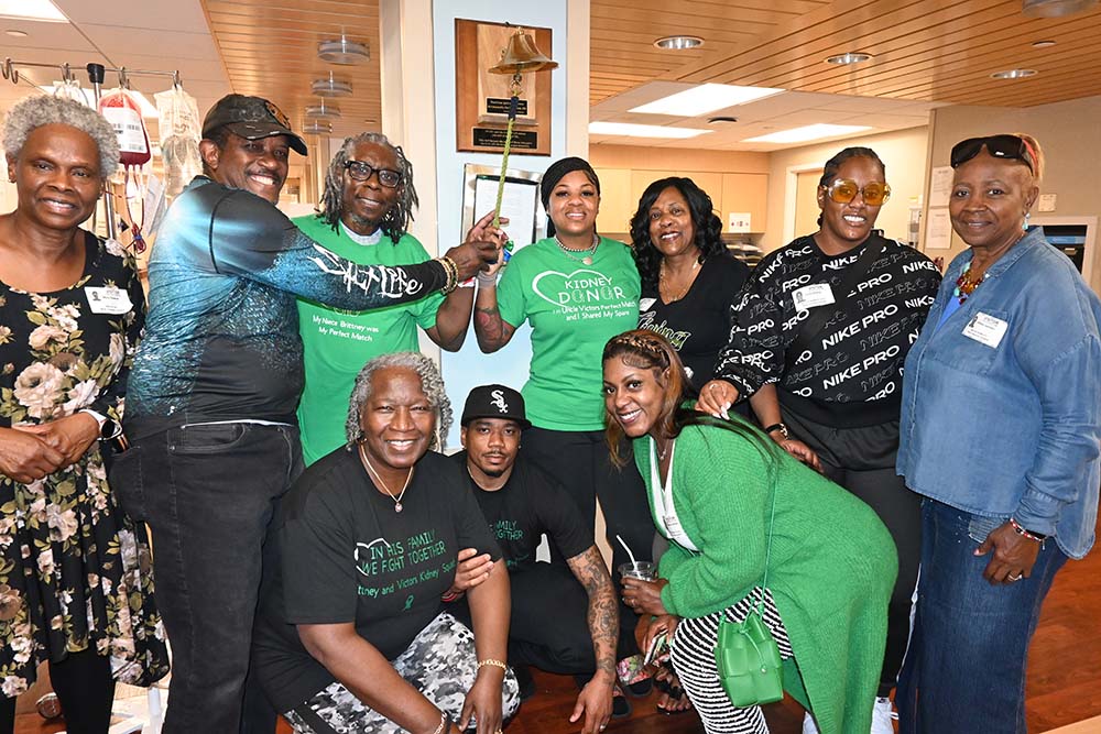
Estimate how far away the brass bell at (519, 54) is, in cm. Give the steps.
Edges: (490, 67), (557, 67)
Physical size ≈ 19.9 cm
Size in the image = 557 - 490 = 67 px
Focal length ≈ 730 px
Depth = focal length · physical size / size in the image = 730 · 19.9 / 67 = 216.8 cm
